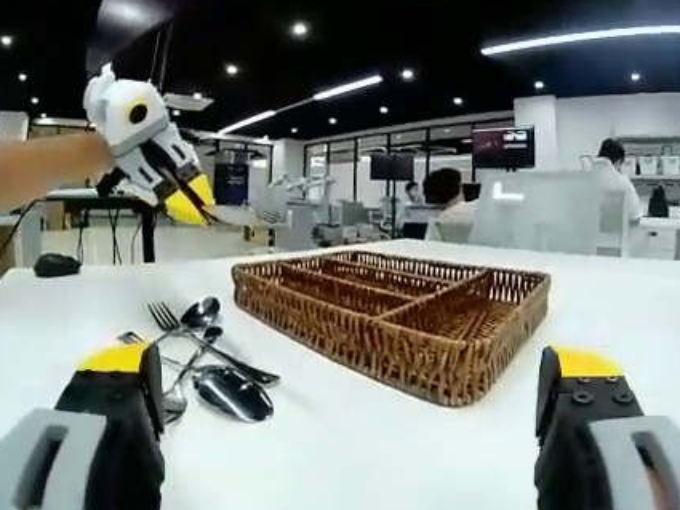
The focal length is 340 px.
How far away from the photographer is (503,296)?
1.389 ft

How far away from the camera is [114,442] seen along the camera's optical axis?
5.6 cm

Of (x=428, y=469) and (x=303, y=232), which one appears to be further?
(x=303, y=232)

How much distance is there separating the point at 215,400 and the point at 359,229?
513.3 cm

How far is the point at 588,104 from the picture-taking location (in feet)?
11.60

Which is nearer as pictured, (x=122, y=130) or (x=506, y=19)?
(x=122, y=130)

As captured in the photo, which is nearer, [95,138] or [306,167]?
[95,138]

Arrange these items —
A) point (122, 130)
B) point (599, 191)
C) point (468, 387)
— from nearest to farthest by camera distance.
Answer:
point (468, 387) → point (122, 130) → point (599, 191)

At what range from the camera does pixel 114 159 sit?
291mm

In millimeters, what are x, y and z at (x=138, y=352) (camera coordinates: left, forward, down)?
(70, 100, 37)

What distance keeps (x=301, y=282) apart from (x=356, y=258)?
0.17 m

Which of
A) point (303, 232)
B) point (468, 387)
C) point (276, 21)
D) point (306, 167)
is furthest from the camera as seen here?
point (306, 167)

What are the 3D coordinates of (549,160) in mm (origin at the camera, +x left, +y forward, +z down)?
(-3014, 4026, -1244)

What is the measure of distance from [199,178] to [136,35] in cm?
66.2

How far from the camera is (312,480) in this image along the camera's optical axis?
0.16 meters

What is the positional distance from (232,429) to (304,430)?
4.9cm

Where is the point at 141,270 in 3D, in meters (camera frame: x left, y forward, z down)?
(0.398, 0.598, 0.046)

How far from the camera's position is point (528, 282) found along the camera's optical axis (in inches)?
15.67

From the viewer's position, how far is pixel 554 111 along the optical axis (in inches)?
153.24

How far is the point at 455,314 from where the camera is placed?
0.38m

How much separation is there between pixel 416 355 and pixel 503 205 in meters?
0.98

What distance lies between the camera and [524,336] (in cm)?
30.1

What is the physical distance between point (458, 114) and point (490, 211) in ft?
15.84
